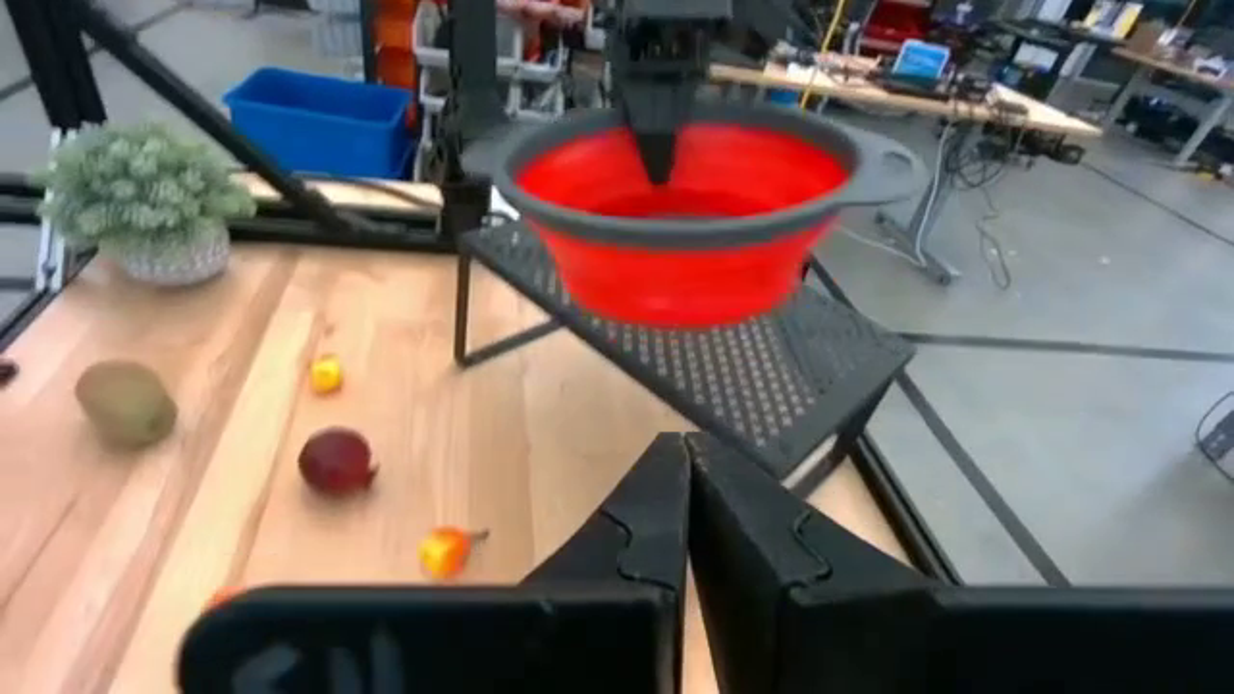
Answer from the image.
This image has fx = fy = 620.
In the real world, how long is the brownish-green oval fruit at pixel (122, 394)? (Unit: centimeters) 7 cm.
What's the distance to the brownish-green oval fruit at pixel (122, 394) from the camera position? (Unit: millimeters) 439 mm.
